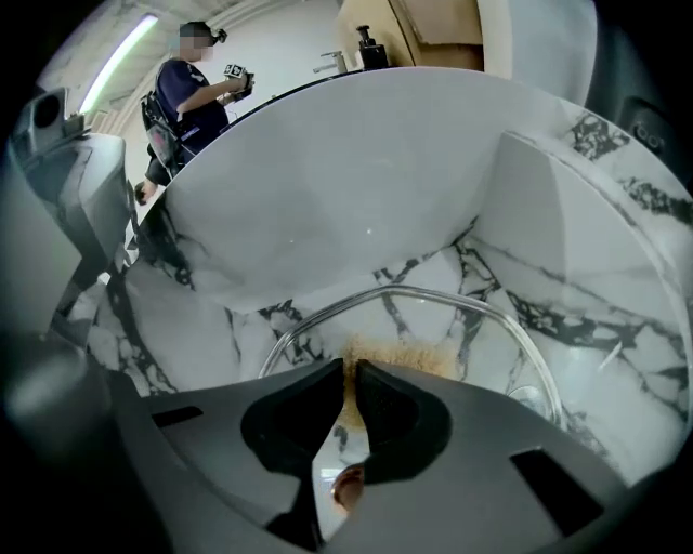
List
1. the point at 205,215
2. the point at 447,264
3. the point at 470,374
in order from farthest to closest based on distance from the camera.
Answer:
the point at 447,264, the point at 470,374, the point at 205,215

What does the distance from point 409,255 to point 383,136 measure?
0.421 feet

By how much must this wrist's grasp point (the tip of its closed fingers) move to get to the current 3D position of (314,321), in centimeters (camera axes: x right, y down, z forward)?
(-3.3, -0.7, 6.8)

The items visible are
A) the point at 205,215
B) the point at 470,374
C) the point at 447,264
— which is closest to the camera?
the point at 205,215

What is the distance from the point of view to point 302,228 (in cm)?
12.0

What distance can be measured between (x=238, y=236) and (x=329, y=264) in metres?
0.087

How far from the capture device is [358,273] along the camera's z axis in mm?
186

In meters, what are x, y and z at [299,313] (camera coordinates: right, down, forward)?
(-0.060, 0.039, 0.184)

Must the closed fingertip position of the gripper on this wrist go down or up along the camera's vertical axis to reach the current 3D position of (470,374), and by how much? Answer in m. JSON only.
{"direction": "down", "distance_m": 0.030}

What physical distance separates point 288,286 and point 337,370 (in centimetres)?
11.5

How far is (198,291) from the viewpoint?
0.141 metres

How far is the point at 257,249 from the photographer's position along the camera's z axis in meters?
0.124

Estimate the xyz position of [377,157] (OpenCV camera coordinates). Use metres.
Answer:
(0.017, -0.076, 0.086)

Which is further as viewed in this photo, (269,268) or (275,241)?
(269,268)

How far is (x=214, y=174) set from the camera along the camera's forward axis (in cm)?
6.8

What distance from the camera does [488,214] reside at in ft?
0.415

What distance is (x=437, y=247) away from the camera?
0.585 ft

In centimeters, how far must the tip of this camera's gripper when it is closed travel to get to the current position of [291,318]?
9.8

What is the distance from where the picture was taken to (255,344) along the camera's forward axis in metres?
0.176

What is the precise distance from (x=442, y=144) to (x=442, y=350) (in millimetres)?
162

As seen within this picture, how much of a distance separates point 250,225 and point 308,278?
83 mm

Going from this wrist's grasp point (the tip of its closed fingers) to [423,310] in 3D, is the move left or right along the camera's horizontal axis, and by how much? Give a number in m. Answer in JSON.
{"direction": "right", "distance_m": 0.080}

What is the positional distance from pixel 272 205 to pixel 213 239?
57mm

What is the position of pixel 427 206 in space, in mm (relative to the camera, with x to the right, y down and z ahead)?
(66, -64, 126)

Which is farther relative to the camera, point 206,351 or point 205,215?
point 206,351

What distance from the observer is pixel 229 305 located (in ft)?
0.578
